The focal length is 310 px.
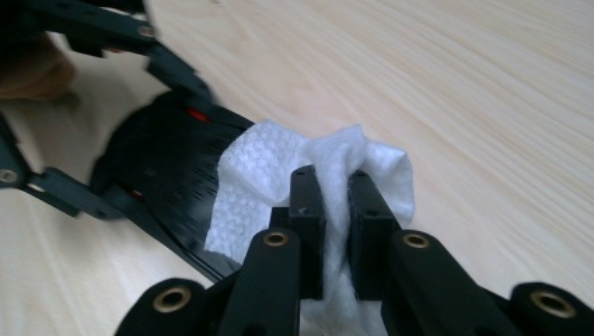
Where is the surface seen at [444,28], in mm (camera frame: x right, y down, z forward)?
(114, -107, 233)

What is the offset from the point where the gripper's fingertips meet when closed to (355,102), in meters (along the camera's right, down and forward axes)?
(0.029, -0.048, 0.084)

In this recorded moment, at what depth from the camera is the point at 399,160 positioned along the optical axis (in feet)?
0.328

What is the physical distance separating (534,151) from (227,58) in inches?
8.17

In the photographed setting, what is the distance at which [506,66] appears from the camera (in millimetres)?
207

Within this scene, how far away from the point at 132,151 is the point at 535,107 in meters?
0.234

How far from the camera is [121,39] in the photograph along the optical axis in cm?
14.8

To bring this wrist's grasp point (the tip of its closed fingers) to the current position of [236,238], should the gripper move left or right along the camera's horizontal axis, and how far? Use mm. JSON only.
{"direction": "left", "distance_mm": 29}

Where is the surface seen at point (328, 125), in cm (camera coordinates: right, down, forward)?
(2.0, -2.6, 18.8)

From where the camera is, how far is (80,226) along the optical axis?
0.525 ft

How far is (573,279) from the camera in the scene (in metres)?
0.134

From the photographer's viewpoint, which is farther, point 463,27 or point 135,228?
point 463,27

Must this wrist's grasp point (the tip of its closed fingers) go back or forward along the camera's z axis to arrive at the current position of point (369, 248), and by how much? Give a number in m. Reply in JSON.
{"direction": "back", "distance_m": 0.040}

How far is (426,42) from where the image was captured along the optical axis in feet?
0.739

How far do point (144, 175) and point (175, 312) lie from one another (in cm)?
10.9

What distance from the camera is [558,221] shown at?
0.148 metres

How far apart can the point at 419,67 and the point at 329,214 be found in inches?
6.65

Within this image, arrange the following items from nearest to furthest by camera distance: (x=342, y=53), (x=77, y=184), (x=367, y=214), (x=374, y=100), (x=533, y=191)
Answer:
(x=367, y=214), (x=77, y=184), (x=533, y=191), (x=374, y=100), (x=342, y=53)

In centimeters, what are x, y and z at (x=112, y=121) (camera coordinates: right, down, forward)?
(-12.1, -3.1, 19.9)

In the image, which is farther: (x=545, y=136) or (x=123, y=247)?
(x=545, y=136)

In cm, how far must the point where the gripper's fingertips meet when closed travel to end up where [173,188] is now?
7.2

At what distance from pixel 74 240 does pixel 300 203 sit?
0.143m

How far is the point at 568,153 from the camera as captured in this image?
0.168m

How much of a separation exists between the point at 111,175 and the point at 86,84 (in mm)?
117

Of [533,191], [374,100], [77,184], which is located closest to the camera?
[77,184]

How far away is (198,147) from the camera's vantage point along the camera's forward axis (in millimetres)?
151

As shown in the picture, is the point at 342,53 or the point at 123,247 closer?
the point at 123,247
